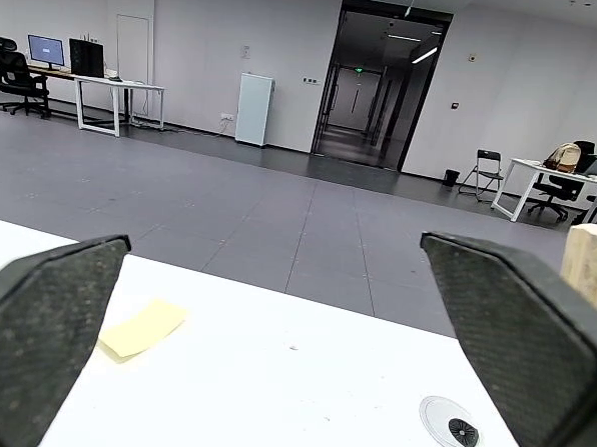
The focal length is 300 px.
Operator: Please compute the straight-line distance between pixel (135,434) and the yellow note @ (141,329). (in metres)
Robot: 0.113 metres
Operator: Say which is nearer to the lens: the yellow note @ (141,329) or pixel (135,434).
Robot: pixel (135,434)
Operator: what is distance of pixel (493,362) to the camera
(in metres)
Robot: 0.066 metres
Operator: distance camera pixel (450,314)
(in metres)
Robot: 0.083 metres
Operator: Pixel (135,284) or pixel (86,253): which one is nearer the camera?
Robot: pixel (86,253)
